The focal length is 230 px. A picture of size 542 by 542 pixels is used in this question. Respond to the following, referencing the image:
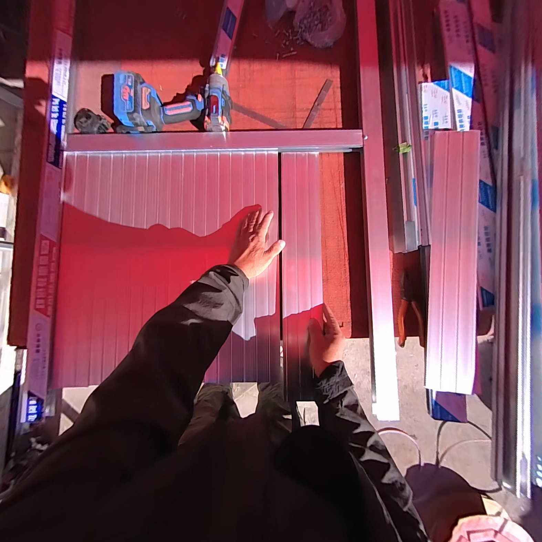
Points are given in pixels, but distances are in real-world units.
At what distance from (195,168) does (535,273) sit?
2.481 ft

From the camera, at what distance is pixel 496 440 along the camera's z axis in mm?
443

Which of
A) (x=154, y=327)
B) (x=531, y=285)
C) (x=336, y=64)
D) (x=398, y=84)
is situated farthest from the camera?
(x=336, y=64)

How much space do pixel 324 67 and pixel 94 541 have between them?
0.872 m

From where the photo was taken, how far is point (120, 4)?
23.43 inches

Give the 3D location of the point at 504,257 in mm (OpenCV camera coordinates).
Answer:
(491, -29, 484)

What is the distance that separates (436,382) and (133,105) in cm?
87.8

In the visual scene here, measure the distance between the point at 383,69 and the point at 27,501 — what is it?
0.875m

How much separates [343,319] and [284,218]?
0.272 meters

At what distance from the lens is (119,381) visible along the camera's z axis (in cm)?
23.7

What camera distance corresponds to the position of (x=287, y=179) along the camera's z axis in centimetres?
54.5

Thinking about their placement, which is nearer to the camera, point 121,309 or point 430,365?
point 430,365

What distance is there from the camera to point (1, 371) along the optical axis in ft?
3.910

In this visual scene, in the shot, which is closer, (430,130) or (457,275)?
(457,275)

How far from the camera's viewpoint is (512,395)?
43.5 centimetres

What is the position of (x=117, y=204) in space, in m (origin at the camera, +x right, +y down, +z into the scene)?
(-0.367, -0.158, 0.551)

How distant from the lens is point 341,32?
58.3cm

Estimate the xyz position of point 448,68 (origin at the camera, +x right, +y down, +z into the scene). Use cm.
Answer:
(43.7, -49.9, 56.9)

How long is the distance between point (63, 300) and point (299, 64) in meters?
0.814

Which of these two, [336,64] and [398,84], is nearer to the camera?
[398,84]

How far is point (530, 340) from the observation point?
0.445 metres

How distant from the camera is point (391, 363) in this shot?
49.3 cm

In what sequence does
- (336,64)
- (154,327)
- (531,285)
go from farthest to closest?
(336,64) > (531,285) > (154,327)
